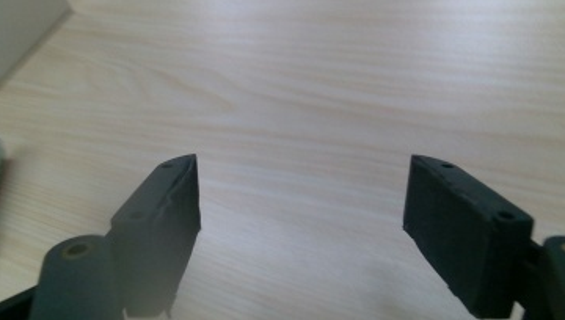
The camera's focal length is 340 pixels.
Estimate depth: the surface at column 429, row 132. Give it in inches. 6.8 in
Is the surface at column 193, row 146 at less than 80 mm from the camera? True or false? False
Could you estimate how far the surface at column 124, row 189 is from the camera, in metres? 0.178 m
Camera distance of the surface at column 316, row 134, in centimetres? 18.1 cm
